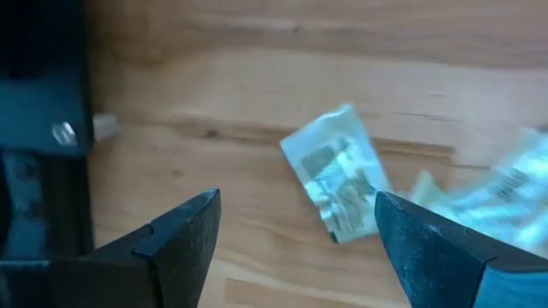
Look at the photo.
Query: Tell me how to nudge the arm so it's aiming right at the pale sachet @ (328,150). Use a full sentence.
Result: You point straight at the pale sachet @ (328,150) after moving 13 millimetres right and 16 millimetres up.
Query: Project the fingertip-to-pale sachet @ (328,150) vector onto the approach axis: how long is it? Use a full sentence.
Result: Measured along the approach axis, the fingertips are short of the pale sachet @ (328,150) by 21 millimetres.
